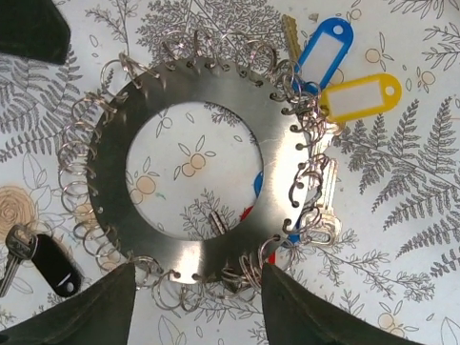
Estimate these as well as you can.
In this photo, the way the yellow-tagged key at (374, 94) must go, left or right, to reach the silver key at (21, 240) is left.
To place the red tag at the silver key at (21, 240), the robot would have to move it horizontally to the left in the image.
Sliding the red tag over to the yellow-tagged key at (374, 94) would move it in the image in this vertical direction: up.
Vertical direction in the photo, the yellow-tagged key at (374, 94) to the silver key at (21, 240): down.
